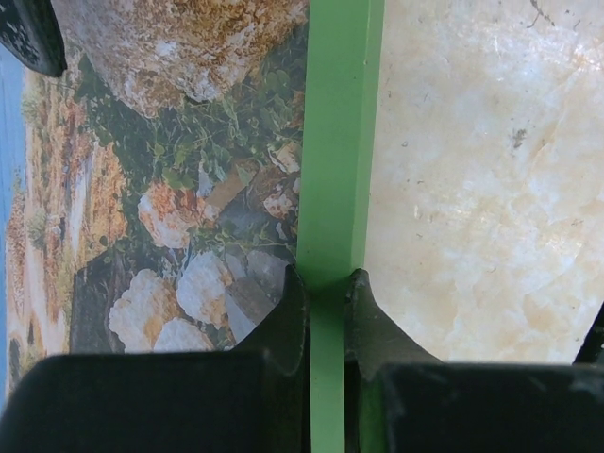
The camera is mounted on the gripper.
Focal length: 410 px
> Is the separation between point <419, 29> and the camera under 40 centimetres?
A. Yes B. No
A
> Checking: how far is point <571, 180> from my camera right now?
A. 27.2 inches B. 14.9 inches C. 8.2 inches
C
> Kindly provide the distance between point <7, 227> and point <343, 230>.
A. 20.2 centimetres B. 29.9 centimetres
A
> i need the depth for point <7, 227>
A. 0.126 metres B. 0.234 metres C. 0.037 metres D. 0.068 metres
B
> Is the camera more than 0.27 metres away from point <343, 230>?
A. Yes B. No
B
